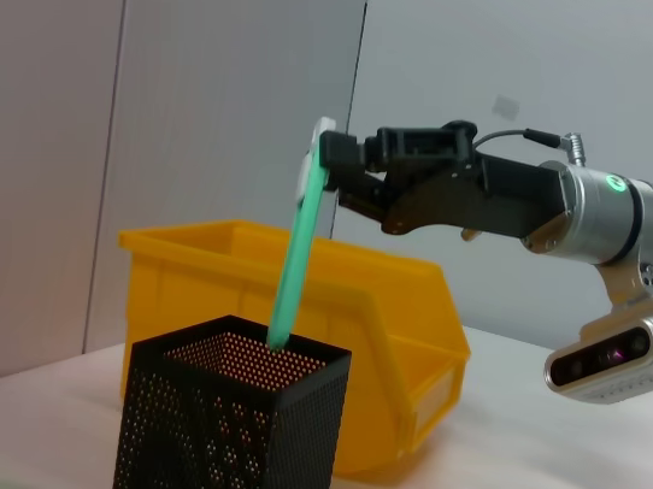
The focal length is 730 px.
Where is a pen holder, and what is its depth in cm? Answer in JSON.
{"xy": [223, 411], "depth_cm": 29.2}
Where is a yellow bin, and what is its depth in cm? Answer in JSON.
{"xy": [403, 307], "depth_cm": 55.7}
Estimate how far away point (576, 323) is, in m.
0.87
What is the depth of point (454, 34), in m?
0.89
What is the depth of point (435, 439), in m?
0.54
